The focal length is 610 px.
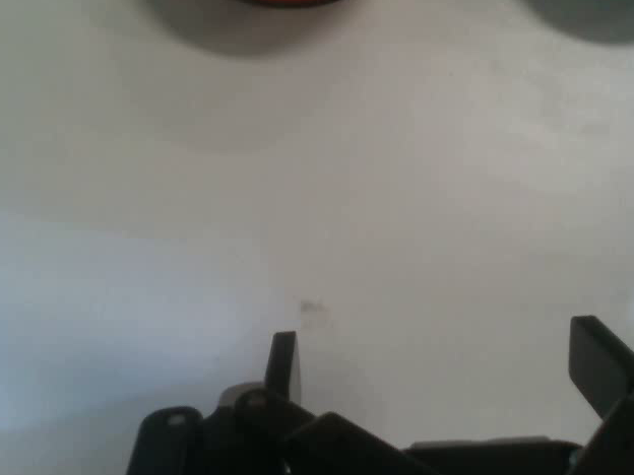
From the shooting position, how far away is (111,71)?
35.5cm

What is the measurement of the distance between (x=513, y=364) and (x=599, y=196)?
0.370ft

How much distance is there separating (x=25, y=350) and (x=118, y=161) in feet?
0.408

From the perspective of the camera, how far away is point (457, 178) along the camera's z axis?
36.4 cm

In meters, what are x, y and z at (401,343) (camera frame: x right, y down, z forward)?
(0.051, 0.064, 0.371)

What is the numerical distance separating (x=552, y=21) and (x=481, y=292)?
0.163 meters

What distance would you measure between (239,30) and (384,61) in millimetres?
85

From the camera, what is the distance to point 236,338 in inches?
14.50

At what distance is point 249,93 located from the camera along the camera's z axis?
0.357m

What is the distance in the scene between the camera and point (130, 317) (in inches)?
14.39

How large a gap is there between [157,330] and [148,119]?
124mm

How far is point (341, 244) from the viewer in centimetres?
36.5

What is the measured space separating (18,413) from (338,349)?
7.60 inches

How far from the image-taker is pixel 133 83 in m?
0.355

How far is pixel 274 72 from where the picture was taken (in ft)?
1.170

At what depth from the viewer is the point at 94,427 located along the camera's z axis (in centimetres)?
37.0

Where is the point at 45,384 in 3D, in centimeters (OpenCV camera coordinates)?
(-16.1, 8.7, 36.7)

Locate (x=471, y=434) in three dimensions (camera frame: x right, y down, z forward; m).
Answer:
(0.094, 0.120, 0.376)
